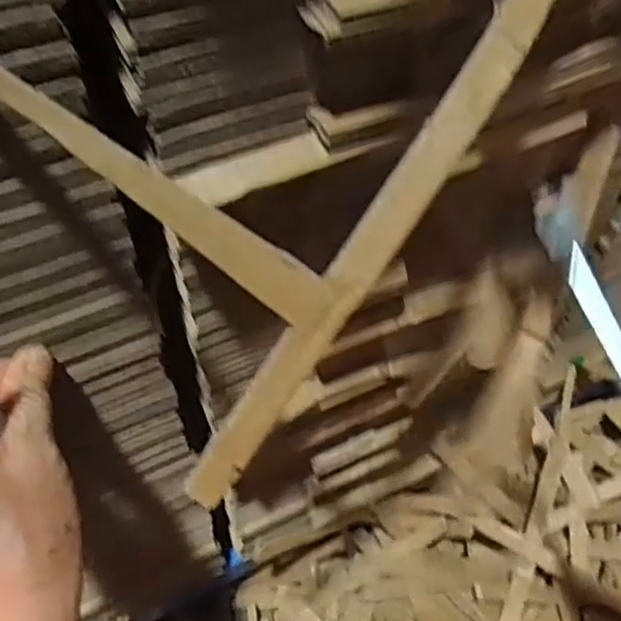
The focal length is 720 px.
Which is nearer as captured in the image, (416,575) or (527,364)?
(527,364)

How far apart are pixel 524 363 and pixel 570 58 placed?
182 mm

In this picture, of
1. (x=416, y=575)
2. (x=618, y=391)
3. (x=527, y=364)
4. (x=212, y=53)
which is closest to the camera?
(x=212, y=53)

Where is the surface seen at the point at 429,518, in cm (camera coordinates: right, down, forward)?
(11.7, 20.4, 68.6)

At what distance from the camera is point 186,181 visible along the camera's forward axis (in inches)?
11.56

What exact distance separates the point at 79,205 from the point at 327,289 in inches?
4.00

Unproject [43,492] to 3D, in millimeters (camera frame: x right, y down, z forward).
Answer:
(-104, 72, 284)

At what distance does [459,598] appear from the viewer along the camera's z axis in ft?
2.059

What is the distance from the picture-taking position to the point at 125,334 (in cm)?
35.3

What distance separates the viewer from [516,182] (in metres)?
0.429

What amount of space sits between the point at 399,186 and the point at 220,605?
541mm

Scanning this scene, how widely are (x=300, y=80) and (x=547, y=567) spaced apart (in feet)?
1.657

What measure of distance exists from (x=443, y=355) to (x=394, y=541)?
11.06 inches

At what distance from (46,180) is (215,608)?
0.526 metres

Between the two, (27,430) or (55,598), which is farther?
(27,430)

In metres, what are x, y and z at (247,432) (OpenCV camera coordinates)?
(-0.024, 0.048, 0.279)

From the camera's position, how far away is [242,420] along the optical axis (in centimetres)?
27.6

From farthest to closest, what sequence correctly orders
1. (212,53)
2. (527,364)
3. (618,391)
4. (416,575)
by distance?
(618,391) → (416,575) → (527,364) → (212,53)

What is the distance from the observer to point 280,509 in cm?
59.3

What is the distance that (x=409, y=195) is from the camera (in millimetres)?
267

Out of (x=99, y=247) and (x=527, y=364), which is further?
(x=527, y=364)

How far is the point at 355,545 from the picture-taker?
2.272ft

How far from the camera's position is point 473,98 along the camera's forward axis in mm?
262
